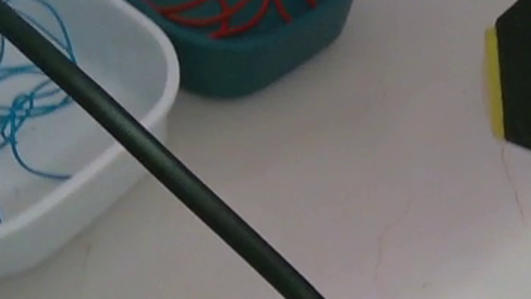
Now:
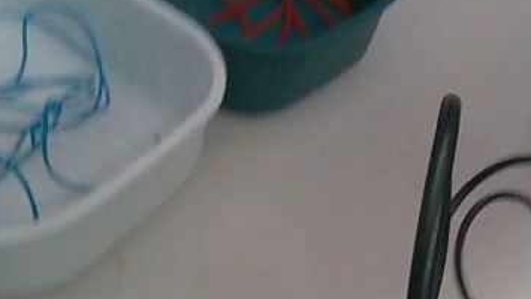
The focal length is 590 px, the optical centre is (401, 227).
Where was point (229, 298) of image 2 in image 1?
[185, 284]
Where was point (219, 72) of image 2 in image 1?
[173, 70]
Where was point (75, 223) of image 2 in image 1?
[26, 227]
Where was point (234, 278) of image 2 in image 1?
[190, 266]
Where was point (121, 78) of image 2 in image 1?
[93, 67]
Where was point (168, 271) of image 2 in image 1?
[129, 258]
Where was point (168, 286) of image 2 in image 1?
[128, 272]
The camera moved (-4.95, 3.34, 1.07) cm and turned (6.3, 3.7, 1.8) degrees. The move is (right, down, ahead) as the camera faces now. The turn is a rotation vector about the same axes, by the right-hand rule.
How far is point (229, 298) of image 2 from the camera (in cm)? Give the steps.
Match in image 1: (185, 284)
Lens distortion: small
Corrected for the turn = (185, 284) rotated by (-6.3, -3.7, -1.8) degrees = (139, 361)
Disparity in x = 139 - 229 = -90 px
Pixels from centre = 139 - 401 = -262 px
Depth = (focal length * move right - pixels from centre * move ahead) / disparity = (590 * (-4.95) - (-262) * 1.07) / (-90) = (-2920.5 - (-280.34)) / (-90) = -2640.16 / (-90) = 29.3 cm
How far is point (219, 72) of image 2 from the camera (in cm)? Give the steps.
Match in image 1: (173, 70)
Lens distortion: small
Corrected for the turn = (173, 70) rotated by (-6.3, -3.7, -1.8) degrees = (130, 142)
Disparity in x = 130 - 219 = -89 px
Pixels from centre = 130 - 401 = -271 px
Depth = (focal length * move right - pixels from centre * move ahead) / disparity = (590 * (-4.95) - (-271) * 1.07) / (-89) = (-2920.5 - (-289.97)) / (-89) = -2630.53 / (-89) = 29.6 cm
